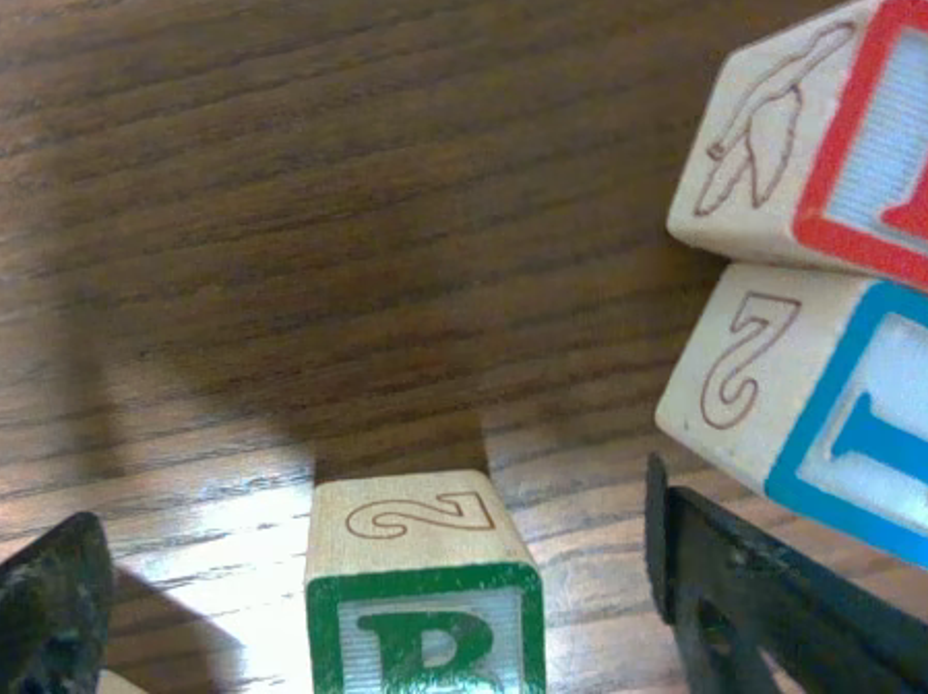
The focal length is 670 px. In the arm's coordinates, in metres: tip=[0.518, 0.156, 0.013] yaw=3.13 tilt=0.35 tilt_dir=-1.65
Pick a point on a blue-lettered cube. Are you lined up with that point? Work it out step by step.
Blue-lettered cube: pixel (869, 416)
Spot straight below the gripper: (364, 565)
Error right in the image ≈ 0.062 m
Error up in the image ≈ 0.024 m
Image right, in the arm's axes = (cos(yaw), sin(yaw)) = (cos(3.13), sin(3.13)) = (-1.000, 0.012)
Image up, in the arm's axes = (-sin(yaw), cos(yaw)) = (-0.012, -1.000)
Move = error right × image right + error up × image up = 0.062 × (-1.000, 0.012) + 0.024 × (-0.012, -1.000) = (-0.062, -0.023) m
New position = tip + move = (0.518, 0.156) + (-0.062, -0.023) = (0.456, 0.133) m
Distance to move = √((-0.062)² + (-0.023)²) = 0.066 m
Lined up (within 0.02 m)? 0.066 ≥ 0.02, so no
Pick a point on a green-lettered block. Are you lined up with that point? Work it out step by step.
Green-lettered block: pixel (422, 550)
Spot straight below the gripper: (364, 565)
Error right in the image ≈ 0.008 m
Error up in the image ≈ 0.005 m
Image right, in the arm's axes = (cos(yaw), sin(yaw)) = (cos(3.13), sin(3.13)) = (-1.000, 0.012)
Image up, in the arm's axes = (-sin(yaw), cos(yaw)) = (-0.012, -1.000)
Move = error right × image right + error up × image up = 0.008 × (-1.000, 0.012) + 0.005 × (-0.012, -1.000) = (-0.008, -0.005) m
New position = tip + move = (0.518, 0.156) + (-0.008, -0.005) = (0.510, 0.151) m
Distance to move = √((-0.008)² + (-0.005)²) = 0.009 m
Lined up (within 0.02 m)? 0.009 < 0.02, so yes
